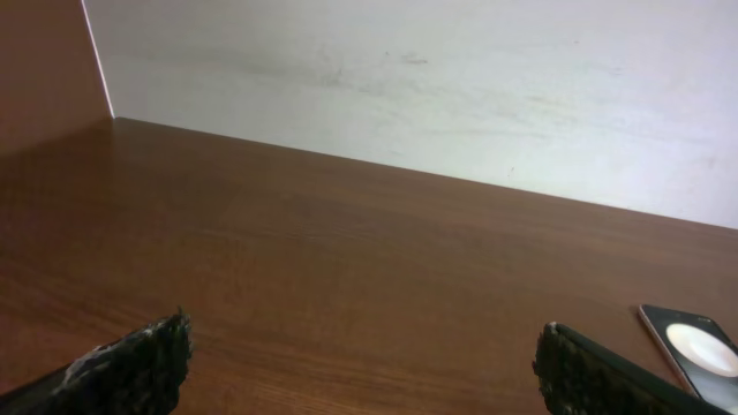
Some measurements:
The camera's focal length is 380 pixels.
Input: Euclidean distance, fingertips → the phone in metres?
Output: 0.401 m
